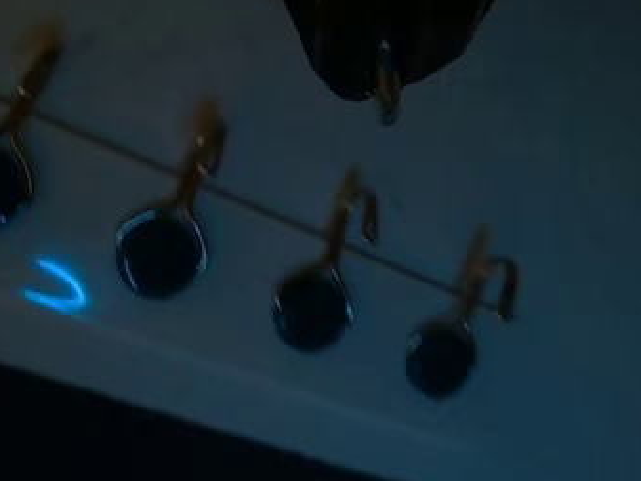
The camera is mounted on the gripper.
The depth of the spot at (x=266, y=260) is 197 millimetres.
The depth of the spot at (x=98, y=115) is 174 millimetres.
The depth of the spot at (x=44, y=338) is 185 millimetres.
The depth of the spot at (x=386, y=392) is 220 millimetres.
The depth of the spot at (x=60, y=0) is 165 millimetres.
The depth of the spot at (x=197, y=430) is 204 millimetres.
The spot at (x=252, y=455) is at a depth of 212 millimetres.
